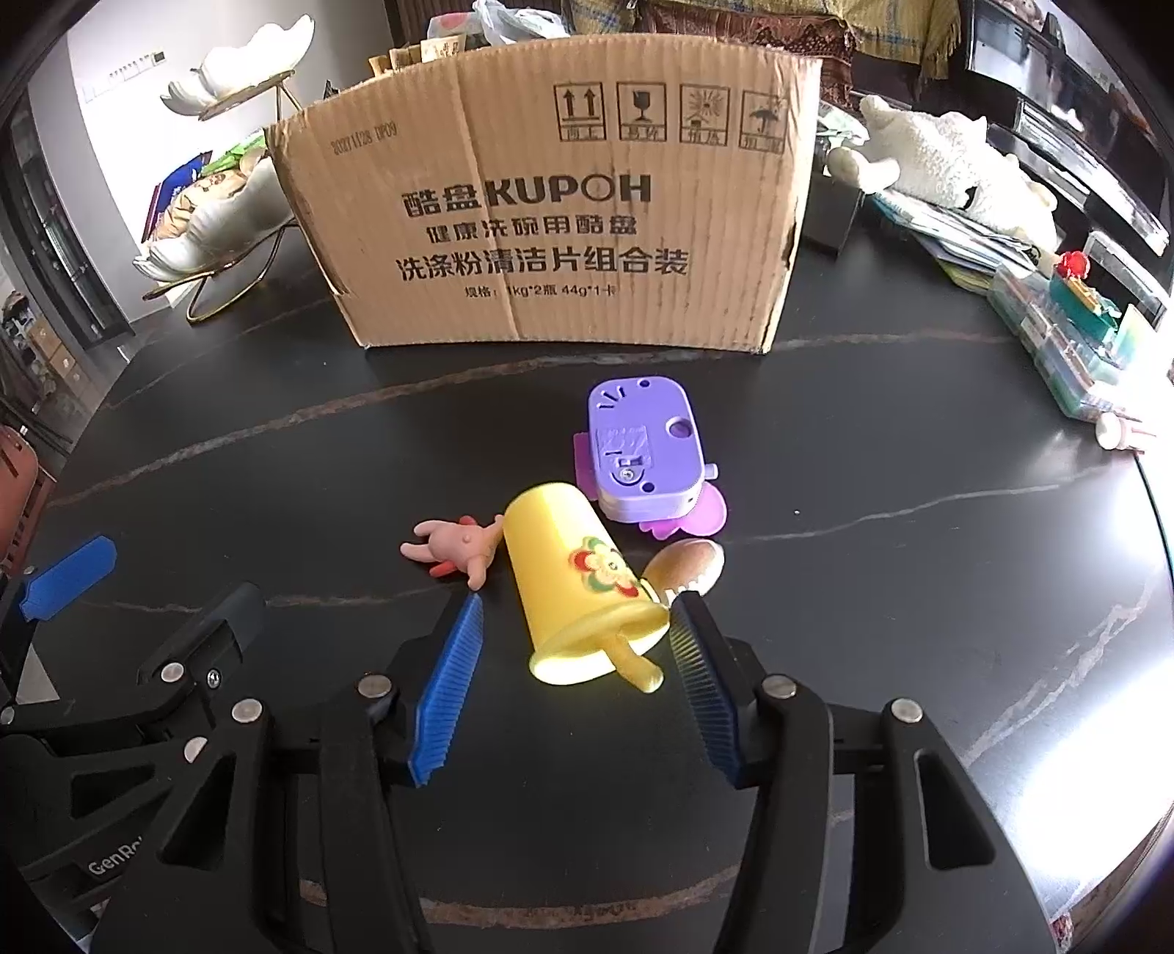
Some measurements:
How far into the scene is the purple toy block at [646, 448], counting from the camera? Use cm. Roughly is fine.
I'd estimate 16 cm.
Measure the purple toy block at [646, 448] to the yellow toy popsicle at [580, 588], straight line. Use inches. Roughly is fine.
About 3 in apart.
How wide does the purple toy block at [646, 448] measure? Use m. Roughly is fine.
Something like 0.04 m.
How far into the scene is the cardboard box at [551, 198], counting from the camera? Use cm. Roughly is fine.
It's 16 cm away.
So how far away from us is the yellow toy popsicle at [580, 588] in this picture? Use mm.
The depth is 103 mm.
